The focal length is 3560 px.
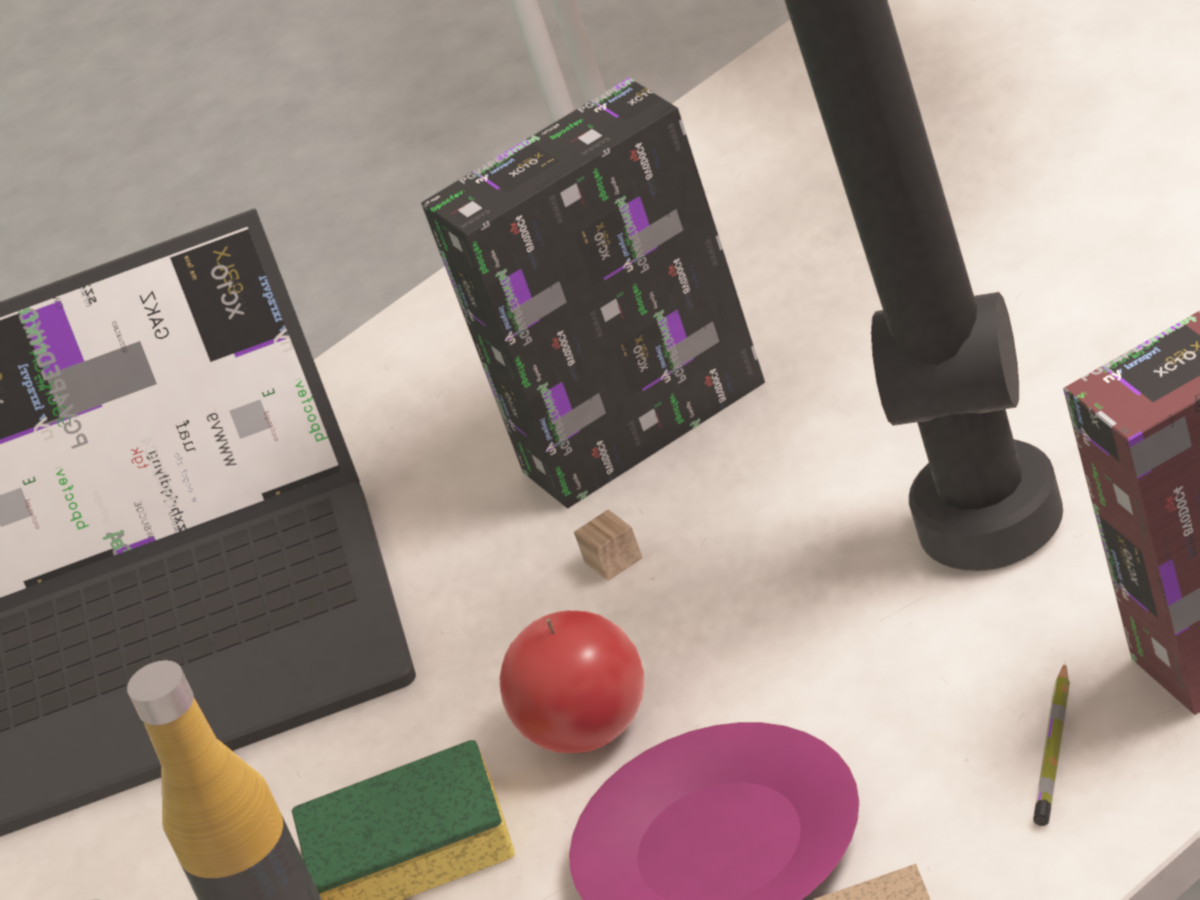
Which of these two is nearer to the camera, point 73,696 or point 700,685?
point 700,685

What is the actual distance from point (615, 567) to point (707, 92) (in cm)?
52.1

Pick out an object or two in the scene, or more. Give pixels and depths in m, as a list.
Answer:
- box [596, 290]: 2.172 m
- bottle [215, 801]: 1.860 m

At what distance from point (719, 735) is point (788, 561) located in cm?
16.2

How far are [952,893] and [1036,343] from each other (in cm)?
46.6

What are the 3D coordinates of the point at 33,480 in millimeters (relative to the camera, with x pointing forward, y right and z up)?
(2279, -363, -20)

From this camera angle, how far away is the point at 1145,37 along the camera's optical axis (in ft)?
8.075

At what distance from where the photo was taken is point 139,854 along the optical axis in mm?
2091

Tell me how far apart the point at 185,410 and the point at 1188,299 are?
0.639 metres

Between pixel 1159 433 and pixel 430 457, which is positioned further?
pixel 430 457

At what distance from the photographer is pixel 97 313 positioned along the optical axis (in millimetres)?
2263

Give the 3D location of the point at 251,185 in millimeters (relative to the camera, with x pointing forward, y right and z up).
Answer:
(4406, -431, 327)

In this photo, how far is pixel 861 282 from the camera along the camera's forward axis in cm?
233.2

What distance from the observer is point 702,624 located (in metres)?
2.111

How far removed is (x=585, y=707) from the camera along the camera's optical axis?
200.5 cm

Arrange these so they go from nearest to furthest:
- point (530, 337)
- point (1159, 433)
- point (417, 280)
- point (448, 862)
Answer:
point (1159, 433), point (448, 862), point (530, 337), point (417, 280)

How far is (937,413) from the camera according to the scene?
79.48 inches

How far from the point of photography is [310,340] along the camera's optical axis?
4.105 meters
